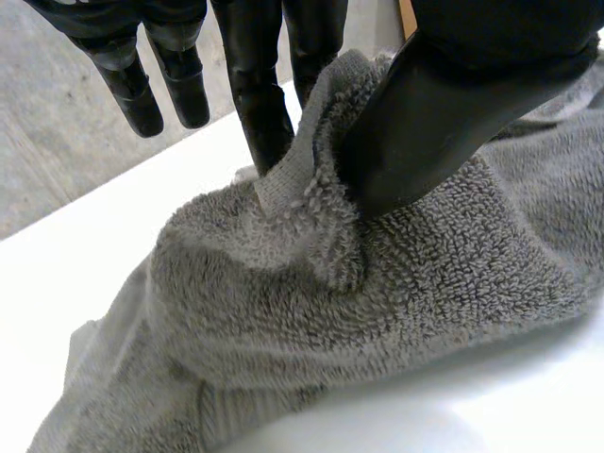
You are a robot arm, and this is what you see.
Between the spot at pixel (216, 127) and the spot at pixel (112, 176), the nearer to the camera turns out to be the spot at pixel (112, 176).
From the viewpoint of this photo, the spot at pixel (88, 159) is 64.5 centimetres away.
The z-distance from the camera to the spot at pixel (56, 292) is 40.7 centimetres.
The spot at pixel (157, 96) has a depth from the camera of 71.8 centimetres.
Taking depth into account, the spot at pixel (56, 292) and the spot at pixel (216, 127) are 47.7 centimetres apart.
